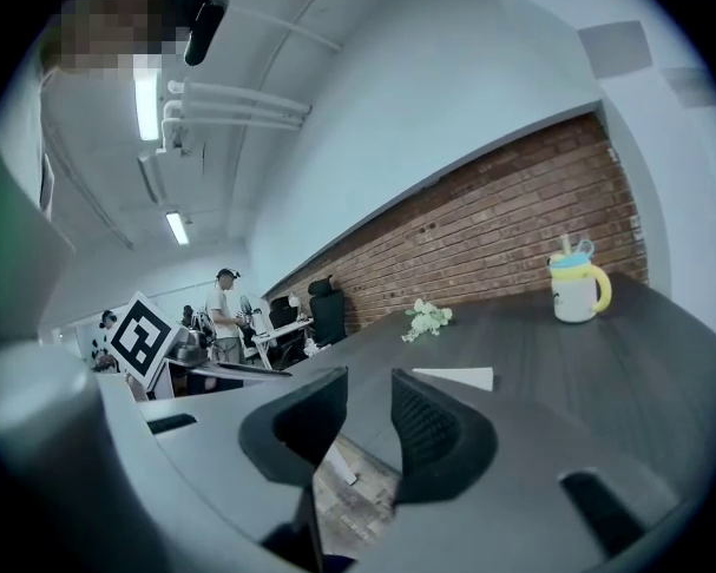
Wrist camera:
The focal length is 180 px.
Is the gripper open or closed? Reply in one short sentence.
The gripper is open.
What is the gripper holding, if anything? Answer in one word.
Nothing
quick check: the point at (412, 142) or the spot at (454, 377) closer to cam?
spot at (454, 377)
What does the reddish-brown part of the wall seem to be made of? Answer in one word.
Brick
